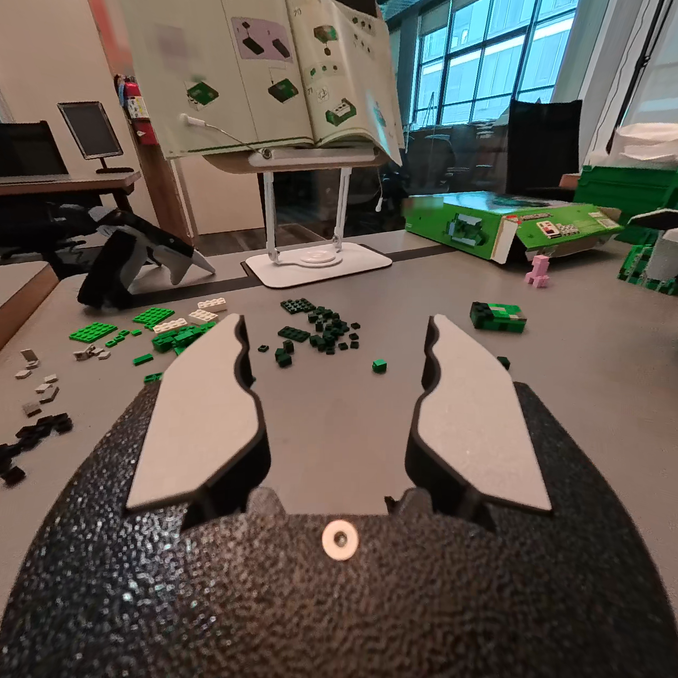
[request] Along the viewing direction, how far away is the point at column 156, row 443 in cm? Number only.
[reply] 7.0
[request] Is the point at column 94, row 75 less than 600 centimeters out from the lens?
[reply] Yep
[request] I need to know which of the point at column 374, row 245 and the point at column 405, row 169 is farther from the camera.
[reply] point at column 405, row 169
